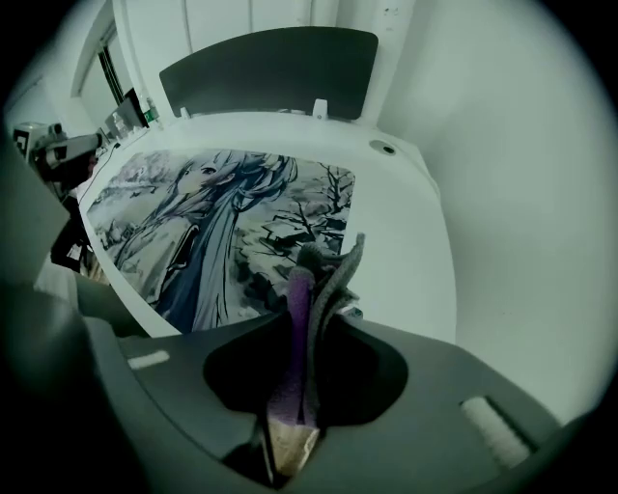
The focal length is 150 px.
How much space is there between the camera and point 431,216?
20.0 cm

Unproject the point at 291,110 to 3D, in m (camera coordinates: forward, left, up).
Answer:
(0.358, 0.059, 0.408)

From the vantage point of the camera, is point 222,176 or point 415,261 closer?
point 415,261

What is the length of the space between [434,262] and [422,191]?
14.7 centimetres

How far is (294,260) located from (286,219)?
0.055m

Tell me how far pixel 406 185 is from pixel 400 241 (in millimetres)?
131

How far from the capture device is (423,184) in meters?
0.239

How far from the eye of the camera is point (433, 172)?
0.299 metres

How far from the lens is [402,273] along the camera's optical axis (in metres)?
0.154

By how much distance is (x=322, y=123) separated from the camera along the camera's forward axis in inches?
13.32

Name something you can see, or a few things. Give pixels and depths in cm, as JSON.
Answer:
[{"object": "purple-grey cloth", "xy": [307, 288], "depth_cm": 10.0}]

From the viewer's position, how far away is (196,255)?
0.149m

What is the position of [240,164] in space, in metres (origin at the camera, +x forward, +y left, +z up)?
(0.229, 0.124, 0.140)

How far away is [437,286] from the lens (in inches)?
5.85

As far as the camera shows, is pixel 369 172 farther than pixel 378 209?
Yes

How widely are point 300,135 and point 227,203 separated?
0.235m

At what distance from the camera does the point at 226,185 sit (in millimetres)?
202
